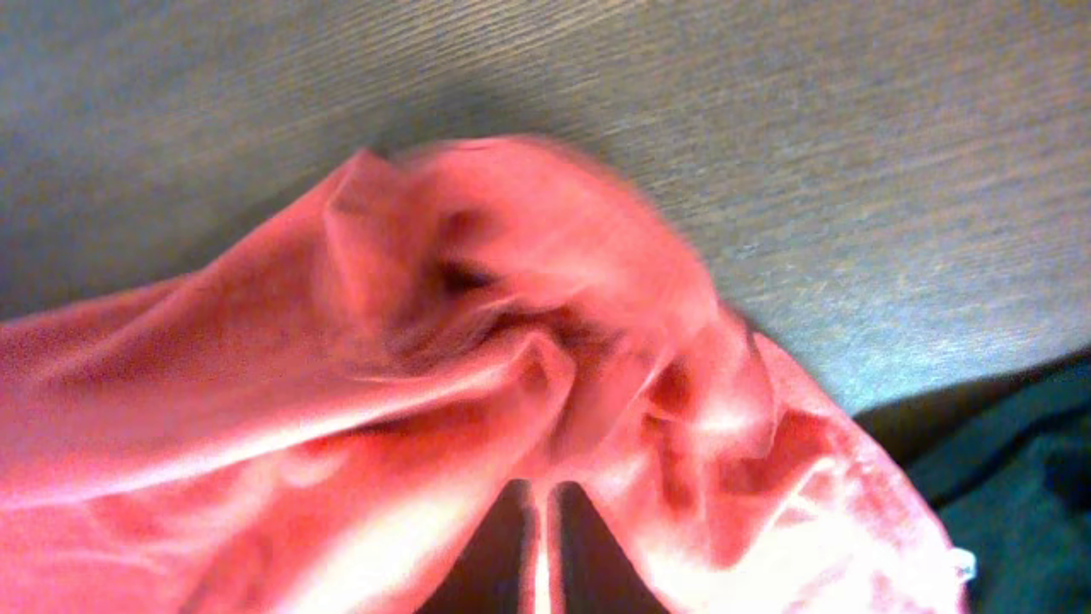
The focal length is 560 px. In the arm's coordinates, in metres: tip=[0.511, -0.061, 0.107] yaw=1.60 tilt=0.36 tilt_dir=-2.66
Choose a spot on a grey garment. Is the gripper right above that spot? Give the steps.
Grey garment: pixel (1001, 478)
Spot straight below the gripper: (586, 383)
Error right in the picture: about 0.132 m
Error up in the picture: about -0.028 m
Picture right, in the arm's axes = (cos(yaw), sin(yaw)) = (cos(1.60), sin(1.60)) = (-0.029, 1.000)
Picture up, in the arm's axes = (-sin(yaw), cos(yaw)) = (-1.000, -0.029)
Move = error right * picture right + error up * picture up = 0.132 * (-0.029, 1.000) + (-0.028) * (-1.000, -0.029) = (0.024, 0.133) m
Goal = tip + move = (0.511, -0.061) + (0.024, 0.133) = (0.535, 0.072) m
Distance to move = sqrt(0.024^2 + 0.133^2) = 0.135 m
Lined up (within 0.02 m)? 0.135 >= 0.02, so no
